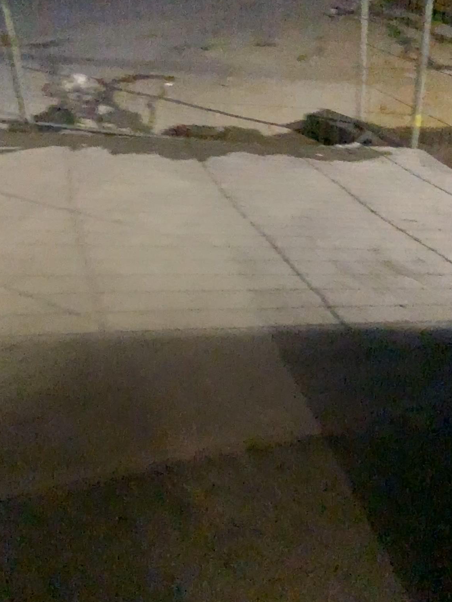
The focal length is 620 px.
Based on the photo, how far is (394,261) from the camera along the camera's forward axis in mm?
2875

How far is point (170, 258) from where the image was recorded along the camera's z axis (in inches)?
124

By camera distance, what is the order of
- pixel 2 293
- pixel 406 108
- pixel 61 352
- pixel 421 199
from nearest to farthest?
pixel 61 352 → pixel 2 293 → pixel 421 199 → pixel 406 108

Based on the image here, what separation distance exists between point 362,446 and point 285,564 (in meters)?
0.47

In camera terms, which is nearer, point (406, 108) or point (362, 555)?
point (362, 555)

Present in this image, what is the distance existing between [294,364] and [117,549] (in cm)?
93

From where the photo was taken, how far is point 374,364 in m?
2.20

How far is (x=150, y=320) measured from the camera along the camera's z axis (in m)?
2.62

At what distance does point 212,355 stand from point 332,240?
3.61 ft

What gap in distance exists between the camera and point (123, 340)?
8.20 ft

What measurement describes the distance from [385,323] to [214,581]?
1269mm

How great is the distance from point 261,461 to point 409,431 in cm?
46

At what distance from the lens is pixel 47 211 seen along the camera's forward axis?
3929mm

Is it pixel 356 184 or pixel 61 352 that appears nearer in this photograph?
pixel 61 352

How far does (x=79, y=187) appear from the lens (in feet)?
14.0

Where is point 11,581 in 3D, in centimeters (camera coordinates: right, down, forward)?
(-54, 70, 154)

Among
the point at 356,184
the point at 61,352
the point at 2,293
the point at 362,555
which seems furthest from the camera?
the point at 356,184

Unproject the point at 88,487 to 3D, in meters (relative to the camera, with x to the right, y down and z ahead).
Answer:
(-0.40, 0.54, 1.80)

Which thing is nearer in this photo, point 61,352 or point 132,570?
point 132,570

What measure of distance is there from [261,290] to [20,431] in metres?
1.19

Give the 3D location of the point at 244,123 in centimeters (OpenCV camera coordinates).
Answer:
(14, -134, 473)

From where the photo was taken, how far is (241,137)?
4742 mm

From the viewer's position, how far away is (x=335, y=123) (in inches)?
172
